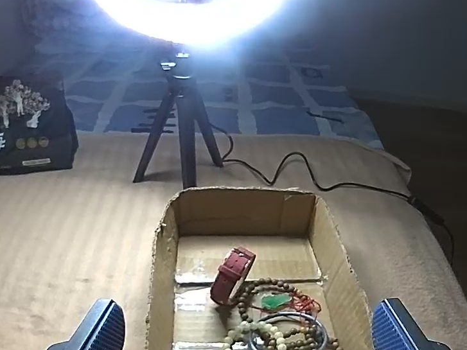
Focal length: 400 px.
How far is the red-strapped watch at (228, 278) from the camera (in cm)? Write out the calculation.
Actual size ≈ 5.8 cm
Edge pixels: (215, 302), (246, 248)
Size in the image = √((246 − 215)² + (302 − 248)²) = 62 px
Distance = focal length × actual size / size in the image = 400 × 5.8 / 62 = 37.4 cm
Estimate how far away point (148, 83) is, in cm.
91.6
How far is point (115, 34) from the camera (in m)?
1.117
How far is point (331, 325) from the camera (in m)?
0.372
